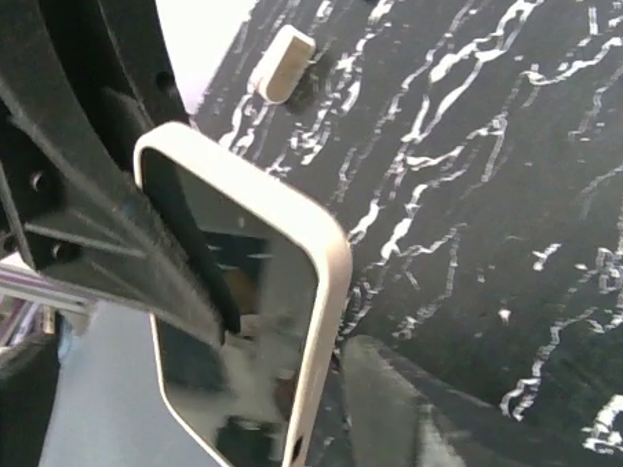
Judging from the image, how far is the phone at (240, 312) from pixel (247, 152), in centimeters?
It comes to 42.8 centimeters.
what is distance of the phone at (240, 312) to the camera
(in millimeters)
The depth is 180 millimeters.
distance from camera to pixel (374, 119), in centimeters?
Close to 45.4 centimeters.
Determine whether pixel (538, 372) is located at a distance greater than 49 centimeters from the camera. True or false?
False.
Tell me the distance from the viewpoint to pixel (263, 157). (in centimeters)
Close to 56.4 centimeters.
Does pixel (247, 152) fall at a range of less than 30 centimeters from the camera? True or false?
False.
